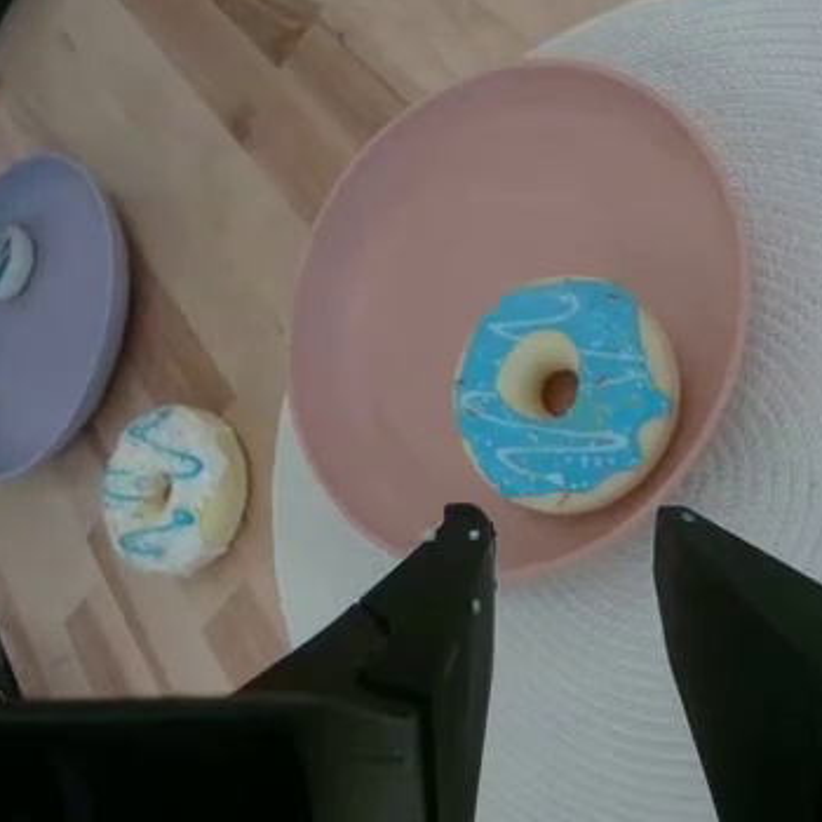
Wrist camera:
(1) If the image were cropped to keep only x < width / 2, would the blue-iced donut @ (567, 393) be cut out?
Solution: Yes.
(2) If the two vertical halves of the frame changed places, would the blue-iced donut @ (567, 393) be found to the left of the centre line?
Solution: Yes.
